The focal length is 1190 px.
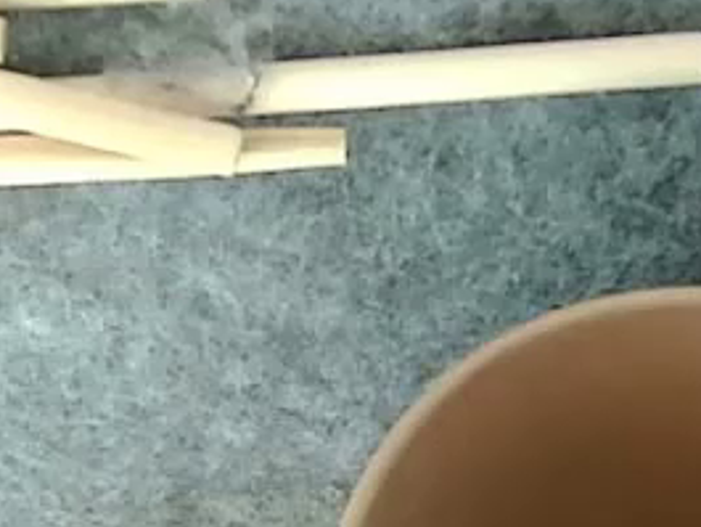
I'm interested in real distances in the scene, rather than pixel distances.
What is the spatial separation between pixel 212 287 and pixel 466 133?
0.039 meters

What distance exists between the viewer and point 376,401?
168mm

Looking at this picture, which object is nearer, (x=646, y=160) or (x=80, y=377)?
(x=646, y=160)

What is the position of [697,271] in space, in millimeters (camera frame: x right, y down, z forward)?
(45, 1, 155)

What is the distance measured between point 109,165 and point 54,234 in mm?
20

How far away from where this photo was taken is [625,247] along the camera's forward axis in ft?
0.503

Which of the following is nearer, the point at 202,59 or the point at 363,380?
the point at 202,59

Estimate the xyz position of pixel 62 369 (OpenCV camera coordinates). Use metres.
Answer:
(-0.040, 0.015, 0.167)

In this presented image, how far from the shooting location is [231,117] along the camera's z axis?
5.44 inches

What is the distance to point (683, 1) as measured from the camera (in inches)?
5.37

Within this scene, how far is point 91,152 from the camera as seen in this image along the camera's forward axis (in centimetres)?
14.0

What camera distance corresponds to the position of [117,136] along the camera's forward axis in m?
0.135

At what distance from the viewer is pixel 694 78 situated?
5.36 inches

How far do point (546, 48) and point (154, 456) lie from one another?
0.083 meters

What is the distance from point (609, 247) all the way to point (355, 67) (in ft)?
0.135

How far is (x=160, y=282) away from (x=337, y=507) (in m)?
0.046

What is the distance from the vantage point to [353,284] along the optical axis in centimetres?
15.8

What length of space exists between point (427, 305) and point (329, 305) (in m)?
0.013

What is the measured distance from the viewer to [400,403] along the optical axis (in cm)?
16.8

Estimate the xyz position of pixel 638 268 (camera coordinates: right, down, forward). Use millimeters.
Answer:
(38, 1, 155)
